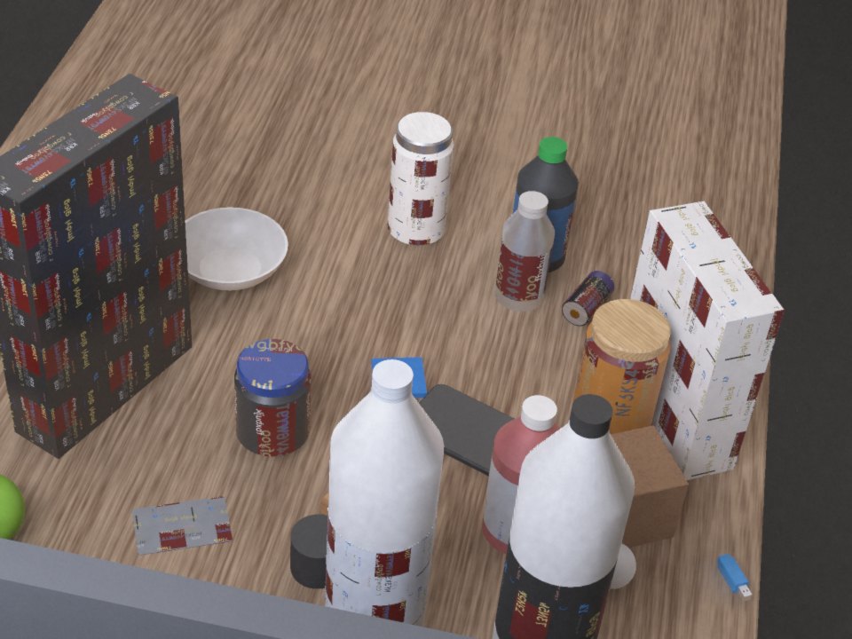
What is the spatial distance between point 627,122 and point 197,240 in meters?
0.585

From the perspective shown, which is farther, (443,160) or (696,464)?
(443,160)

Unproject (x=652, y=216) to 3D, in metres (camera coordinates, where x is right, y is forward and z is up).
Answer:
(0.214, 1.411, 0.098)

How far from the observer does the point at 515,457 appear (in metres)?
1.300

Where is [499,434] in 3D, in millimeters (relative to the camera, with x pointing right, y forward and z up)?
(65, 1324, -102)

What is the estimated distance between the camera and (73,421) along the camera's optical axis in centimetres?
141.5

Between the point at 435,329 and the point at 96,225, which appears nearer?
the point at 96,225

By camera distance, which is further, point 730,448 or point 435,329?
point 435,329

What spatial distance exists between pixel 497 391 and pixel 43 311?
0.474 metres

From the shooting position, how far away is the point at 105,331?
4.574ft

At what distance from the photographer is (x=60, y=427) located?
1402 mm

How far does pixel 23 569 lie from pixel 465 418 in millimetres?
883

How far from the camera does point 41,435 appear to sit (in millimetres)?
1415

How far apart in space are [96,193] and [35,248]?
0.076 metres

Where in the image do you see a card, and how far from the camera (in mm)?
(181, 525), 1375 mm

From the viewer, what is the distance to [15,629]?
64.9 centimetres

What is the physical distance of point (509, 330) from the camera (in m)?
1.596

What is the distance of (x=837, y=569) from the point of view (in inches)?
90.22

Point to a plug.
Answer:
(734, 576)
